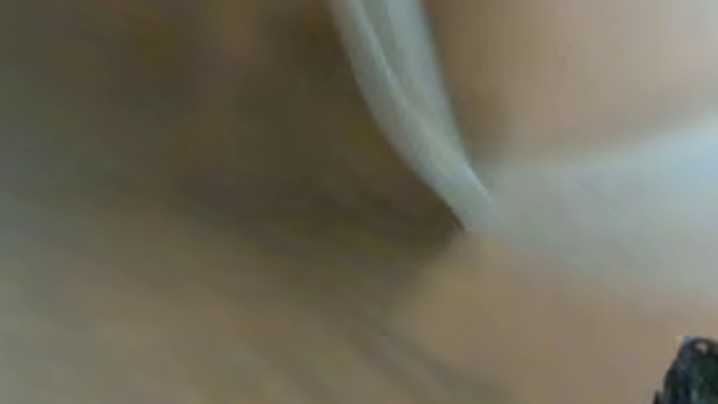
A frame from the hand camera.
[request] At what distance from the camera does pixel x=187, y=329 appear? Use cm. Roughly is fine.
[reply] Roughly 16cm
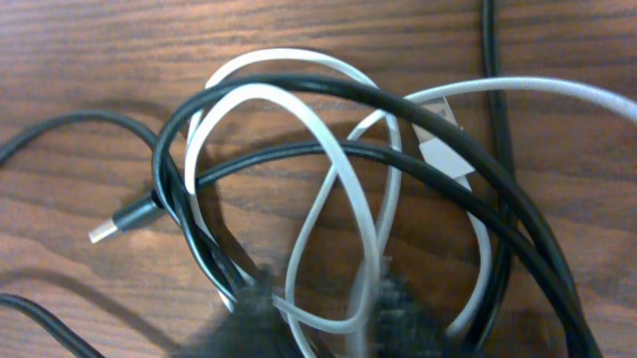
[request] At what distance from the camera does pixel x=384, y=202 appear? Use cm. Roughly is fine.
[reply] Roughly 10cm
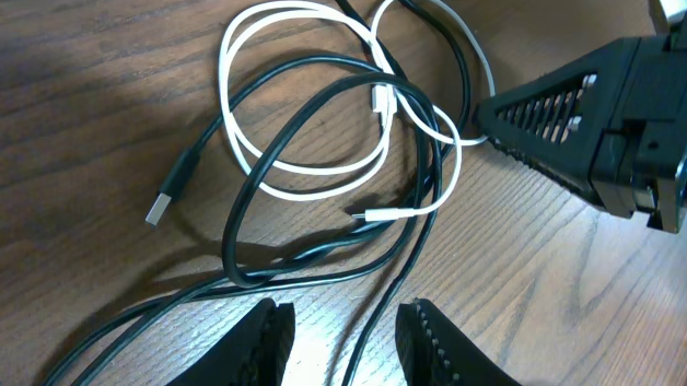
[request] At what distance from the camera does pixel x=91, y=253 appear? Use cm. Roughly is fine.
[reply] Roughly 14cm
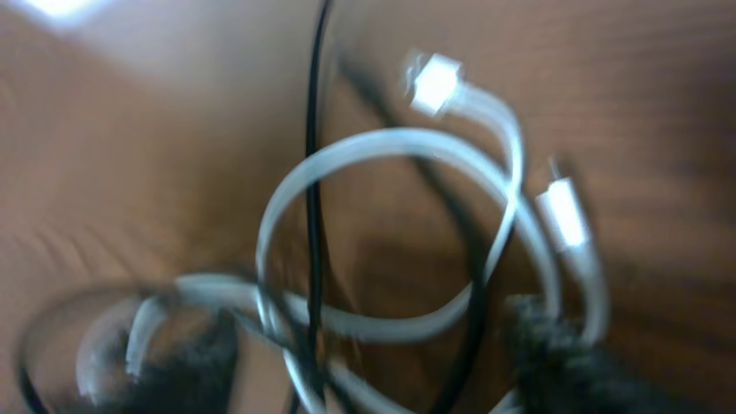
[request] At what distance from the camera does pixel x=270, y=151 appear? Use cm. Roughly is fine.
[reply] Roughly 19cm
